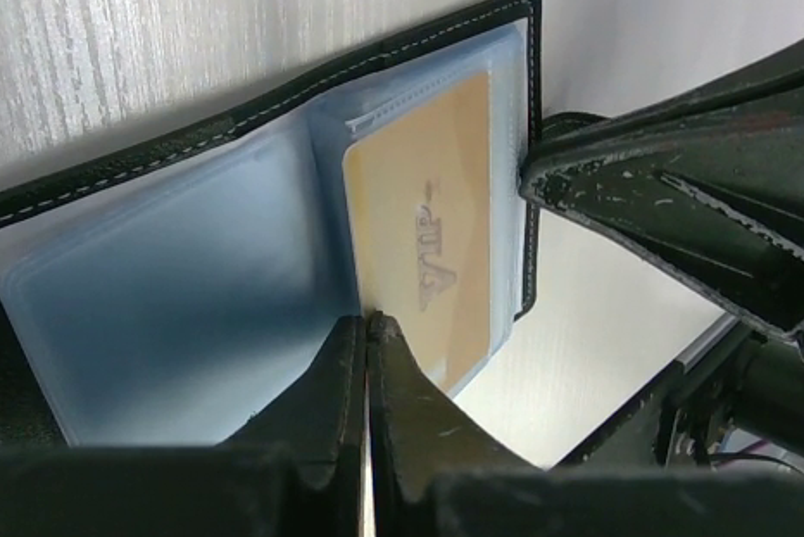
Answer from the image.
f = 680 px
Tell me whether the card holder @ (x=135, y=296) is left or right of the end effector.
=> It's left for the card holder @ (x=135, y=296).
